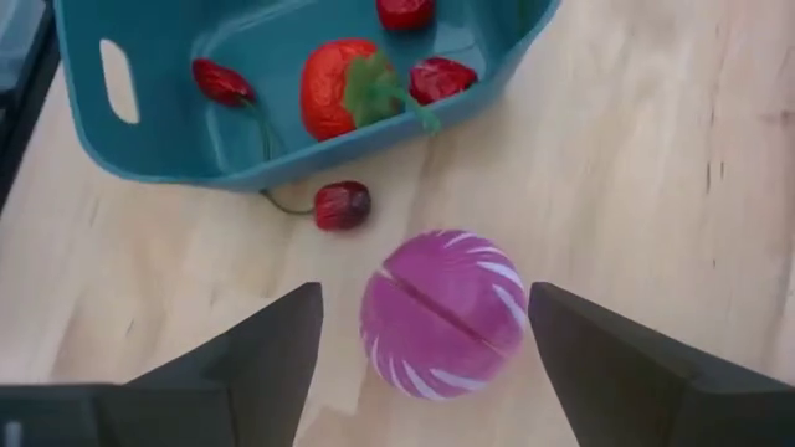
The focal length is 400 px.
Operator: Is the gripper's aim off from the cherry by more than 5 centimetres? Write 1 for yes and 0 for no.
Robot: 0
Operator: Would moving the teal tupperware left or right bring it to the horizontal centre of the image?
Robot: Right
Operator: Is the magenta-purple ball a place that the teal tupperware reaches by moving closer to the camera or farther from the camera?
Robot: Closer
Operator: Which way, left or right, should the teal tupperware be dragged across the image to reach the magenta-purple ball?
Robot: Right
Operator: Say left or right: where is the strawberry at pixel (342, 92) relative to the gripper in the picture?
Robot: Left
Operator: In the direction the gripper is pointing, would moving 10 centimetres leave the fingertips short of the strawberry at pixel (342, 92)? Write 1 for yes and 0 for no.
Robot: 0
Operator: For the cherry to reach the magenta-purple ball, which vertical direction in the image does it need to move?
Robot: Down
